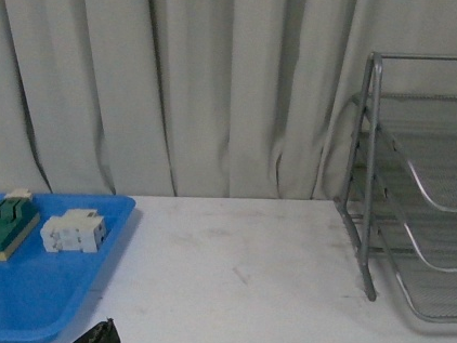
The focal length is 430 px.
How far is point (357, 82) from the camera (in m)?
0.633
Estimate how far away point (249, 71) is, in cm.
61.9
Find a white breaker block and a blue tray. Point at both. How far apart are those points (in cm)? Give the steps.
White breaker block: at (75, 232), depth: about 59.0 cm
Blue tray: at (10, 281), depth: about 54.3 cm
Offset across the image: about 9.0 cm
Depth offset = 59.0 - 54.3 = 4.7 cm
Distance = sqrt(offset across the image^2 + depth offset^2) = sqrt(9.0^2 + 4.7^2) = 10.2 cm
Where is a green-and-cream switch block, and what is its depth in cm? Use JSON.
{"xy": [3, 226], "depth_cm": 60.3}
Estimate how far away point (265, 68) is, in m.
0.615
